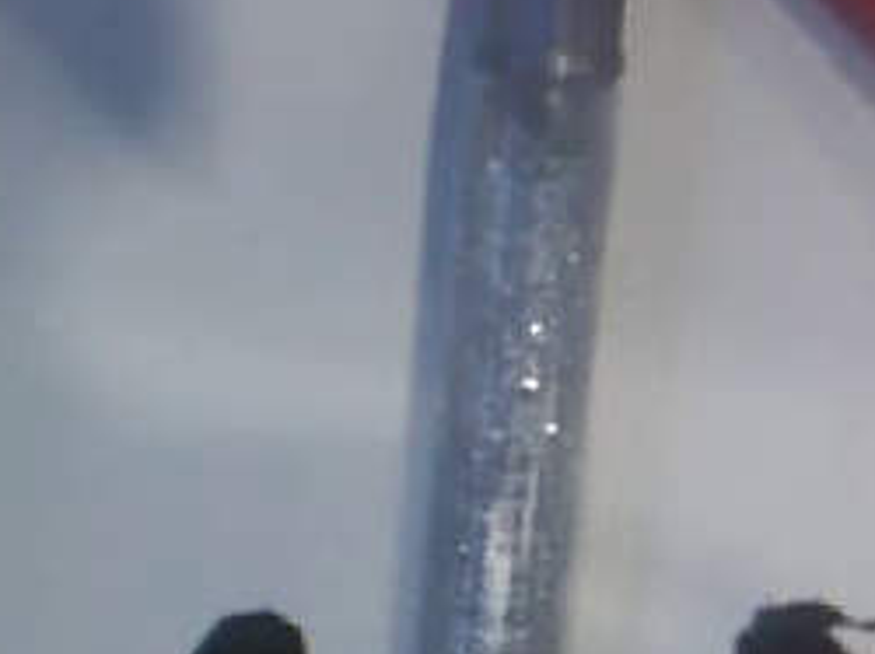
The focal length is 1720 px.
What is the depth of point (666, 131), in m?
0.16
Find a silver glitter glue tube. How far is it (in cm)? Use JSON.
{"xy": [516, 375], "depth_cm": 16.1}
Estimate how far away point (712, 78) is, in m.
0.16
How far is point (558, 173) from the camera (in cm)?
15.5
